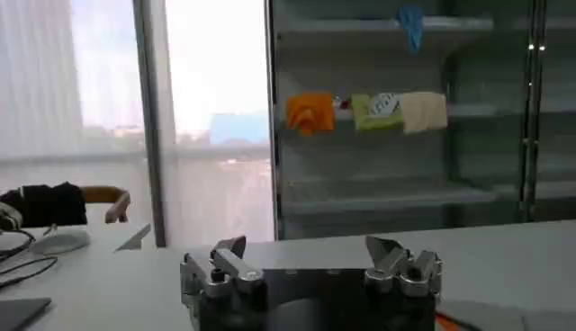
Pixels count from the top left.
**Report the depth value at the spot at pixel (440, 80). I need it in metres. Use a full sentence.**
The spot at pixel (440, 80) has a depth from the camera of 1.556 metres.

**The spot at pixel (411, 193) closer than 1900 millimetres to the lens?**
Yes

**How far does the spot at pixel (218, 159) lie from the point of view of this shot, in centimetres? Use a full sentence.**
The camera sees the spot at pixel (218, 159) at a depth of 173.3 centimetres.

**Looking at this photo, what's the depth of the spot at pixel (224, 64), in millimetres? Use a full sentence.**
Measured from the camera, the spot at pixel (224, 64) is 1669 millimetres away.

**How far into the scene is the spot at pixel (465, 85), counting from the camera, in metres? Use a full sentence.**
In camera coordinates, the spot at pixel (465, 85) has a depth of 1.425 metres.

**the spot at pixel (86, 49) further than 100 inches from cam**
No

